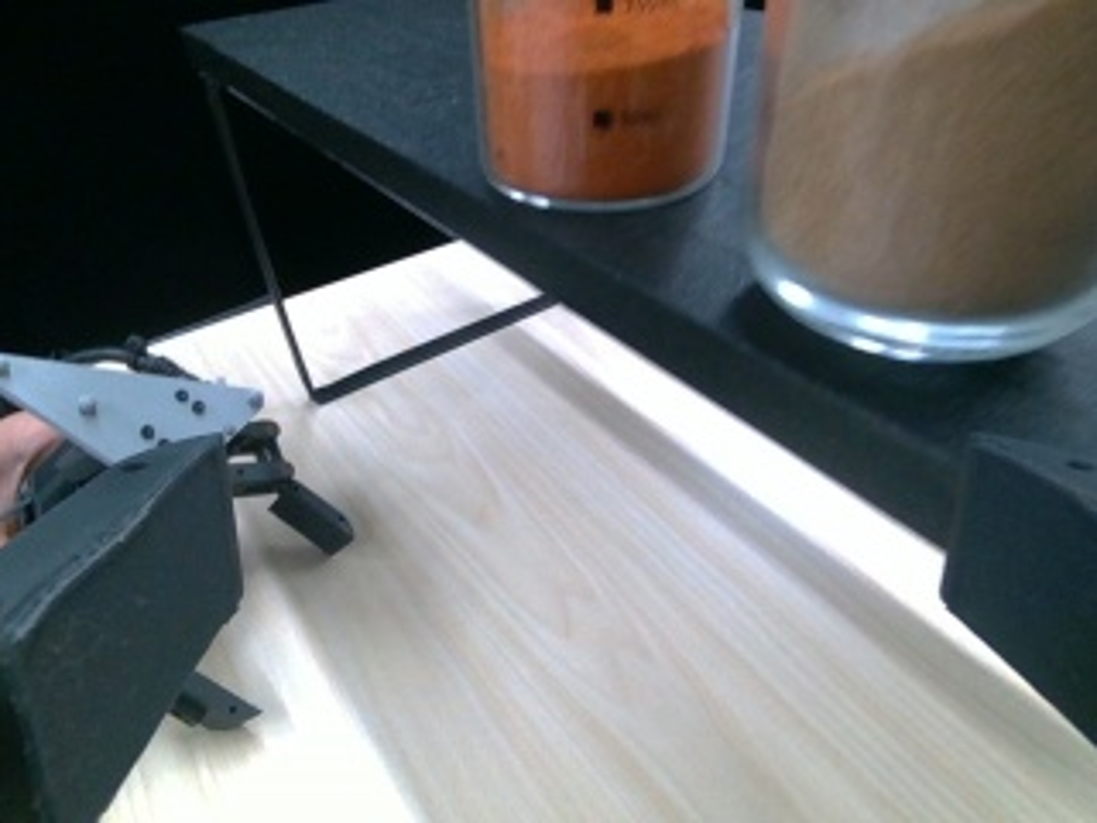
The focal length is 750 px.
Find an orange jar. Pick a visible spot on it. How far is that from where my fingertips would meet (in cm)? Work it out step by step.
Where the fingertips would meet: pixel (582, 454), depth ≈ 11.2 cm
Orange jar: pixel (605, 104), depth ≈ 14.7 cm
Forward = object depth - fingertip depth = 14.7 - 11.2 = 3.5 cm
Right of the fingertips ≈ 0.7 cm
Down from the fingertips ≈ -6.7 cm
Total distance = √(forward² + right² + down²) = √(3.5² + 0.7² + (-6.7)²) = 7.6 cm
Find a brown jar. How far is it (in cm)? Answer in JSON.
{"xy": [961, 169], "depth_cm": 9.2}
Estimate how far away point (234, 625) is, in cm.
31.1
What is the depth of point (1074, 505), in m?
0.070
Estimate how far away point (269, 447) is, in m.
0.329
